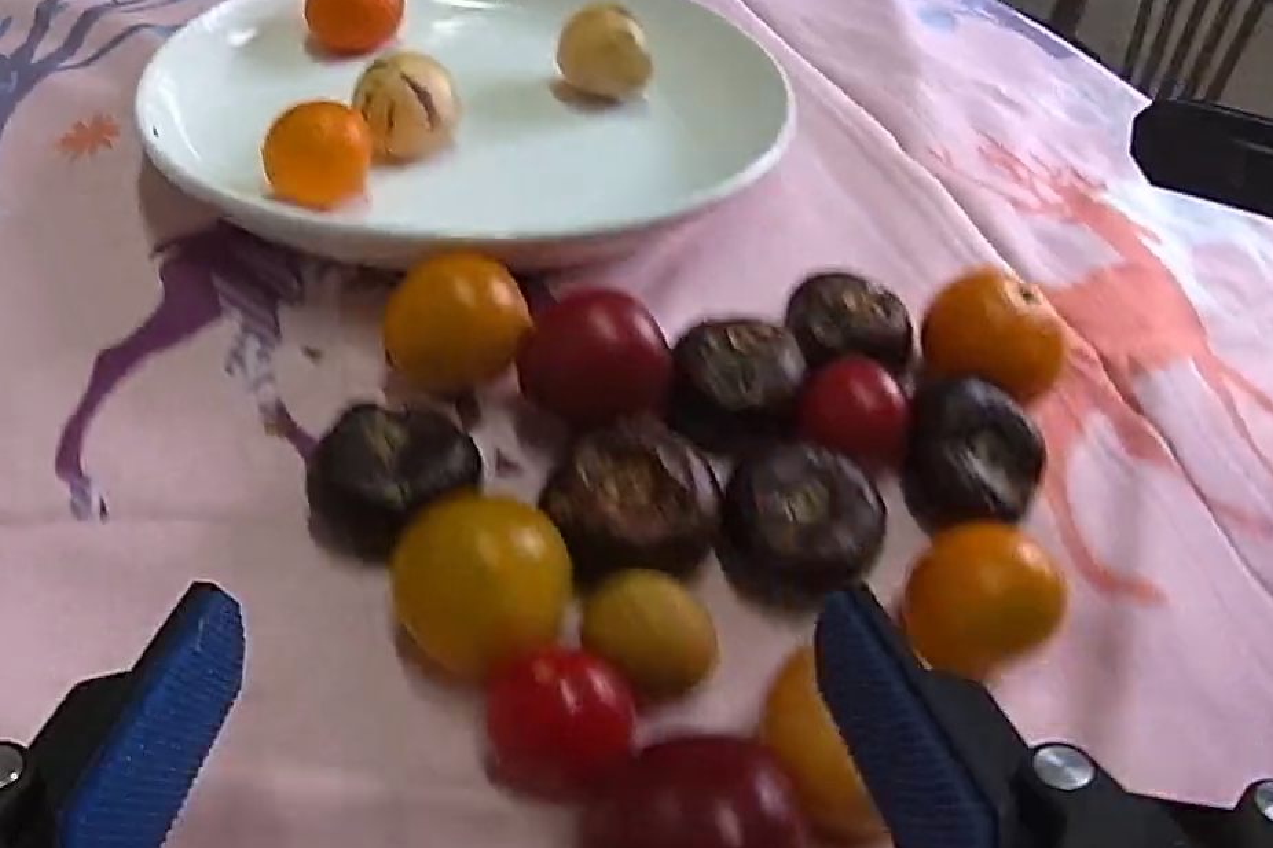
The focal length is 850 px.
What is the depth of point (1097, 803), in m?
0.06
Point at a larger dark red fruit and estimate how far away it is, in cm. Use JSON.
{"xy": [688, 839], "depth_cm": 12.0}
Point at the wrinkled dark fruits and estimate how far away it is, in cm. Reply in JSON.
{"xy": [802, 522], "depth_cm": 18.4}
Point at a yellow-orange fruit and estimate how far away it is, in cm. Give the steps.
Pixel: (481, 580)
Edge pixels: (397, 626), (561, 540)
Size in pixels = √((561 − 397)² + (626 − 540)²) = 185 px
True size ≈ 3.8 cm
Distance = focal length × true size / size in pixels = 850 × 3.8 / 185 = 17.5 cm
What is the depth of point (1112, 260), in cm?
29.3
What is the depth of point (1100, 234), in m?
0.31
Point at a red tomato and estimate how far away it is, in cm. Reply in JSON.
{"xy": [557, 718], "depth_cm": 14.3}
